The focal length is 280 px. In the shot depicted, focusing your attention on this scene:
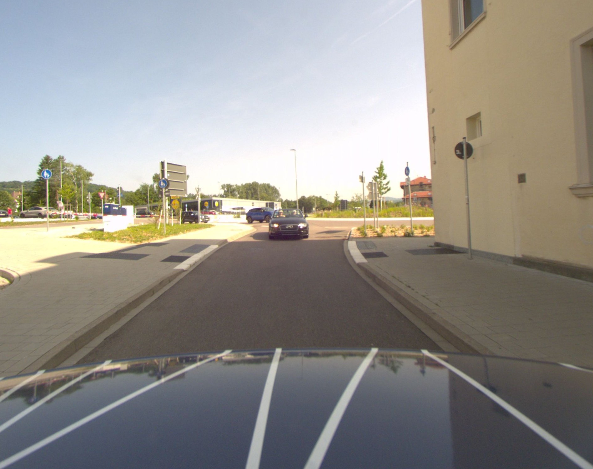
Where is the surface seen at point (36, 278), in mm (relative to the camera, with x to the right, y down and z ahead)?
(-5599, 934, 5859)

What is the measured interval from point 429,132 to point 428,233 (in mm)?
6095

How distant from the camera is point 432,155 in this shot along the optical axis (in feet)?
28.2

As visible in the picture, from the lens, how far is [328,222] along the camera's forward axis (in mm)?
24598

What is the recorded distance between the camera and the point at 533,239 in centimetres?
557

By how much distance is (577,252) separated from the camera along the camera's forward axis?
4811 millimetres

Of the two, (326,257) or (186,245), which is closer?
(326,257)

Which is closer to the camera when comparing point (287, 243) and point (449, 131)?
point (449, 131)

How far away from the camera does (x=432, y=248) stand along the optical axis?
379 inches

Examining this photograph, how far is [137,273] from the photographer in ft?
21.9

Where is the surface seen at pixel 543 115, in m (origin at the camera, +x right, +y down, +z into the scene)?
(4.27, -2.09, 5.05)

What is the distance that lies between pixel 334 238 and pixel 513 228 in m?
8.17

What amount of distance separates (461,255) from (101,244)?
38.0 ft

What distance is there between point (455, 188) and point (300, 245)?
5.88 meters

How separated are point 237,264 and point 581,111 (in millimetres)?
7637

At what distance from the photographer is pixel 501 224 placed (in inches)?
248

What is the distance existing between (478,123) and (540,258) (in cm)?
342

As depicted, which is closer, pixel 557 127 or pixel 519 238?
pixel 557 127

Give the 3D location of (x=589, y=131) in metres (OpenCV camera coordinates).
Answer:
(4.39, -1.57, 4.44)

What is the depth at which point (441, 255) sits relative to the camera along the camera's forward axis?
8.36 meters

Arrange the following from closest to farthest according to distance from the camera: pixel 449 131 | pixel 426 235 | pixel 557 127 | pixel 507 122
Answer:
pixel 557 127 < pixel 507 122 < pixel 449 131 < pixel 426 235

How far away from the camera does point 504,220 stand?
20.3 ft

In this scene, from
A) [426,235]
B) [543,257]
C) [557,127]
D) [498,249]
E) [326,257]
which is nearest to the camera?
[557,127]
